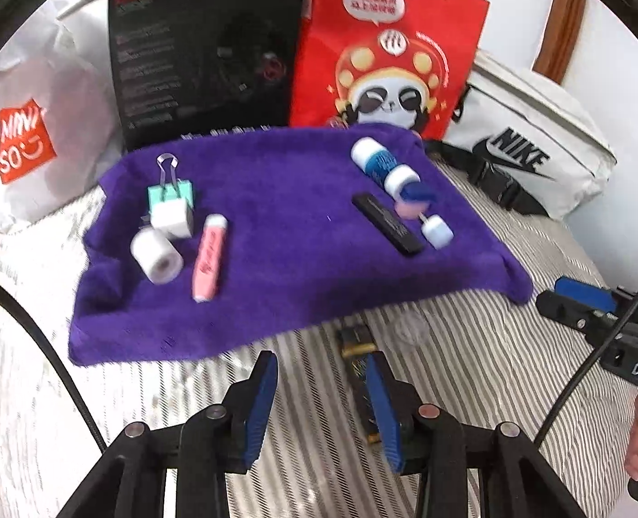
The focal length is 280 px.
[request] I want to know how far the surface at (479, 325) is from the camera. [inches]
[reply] 7.8 in
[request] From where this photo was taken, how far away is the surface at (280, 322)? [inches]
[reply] 6.5 in
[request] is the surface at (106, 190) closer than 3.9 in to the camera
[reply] no
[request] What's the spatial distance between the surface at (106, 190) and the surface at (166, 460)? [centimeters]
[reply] 25.8 cm
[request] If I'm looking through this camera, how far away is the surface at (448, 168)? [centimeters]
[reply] 36.6 cm
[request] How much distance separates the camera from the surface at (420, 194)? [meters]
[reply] 0.238 m
